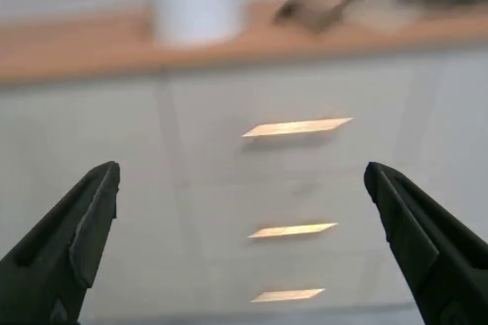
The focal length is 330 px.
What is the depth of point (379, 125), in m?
0.541
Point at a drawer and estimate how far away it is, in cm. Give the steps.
Position in the image: (232, 99)
Opposite edges: (179, 127), (404, 111)
Size in the image = √((404 − 179)² + (127 − 111)²) = 226 px
Real size ≈ 36.9 cm
Depth = focal length × real size / size in the image = 330 × 36.9 / 226 = 53.9 cm
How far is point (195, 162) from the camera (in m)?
0.570
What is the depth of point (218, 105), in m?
0.512
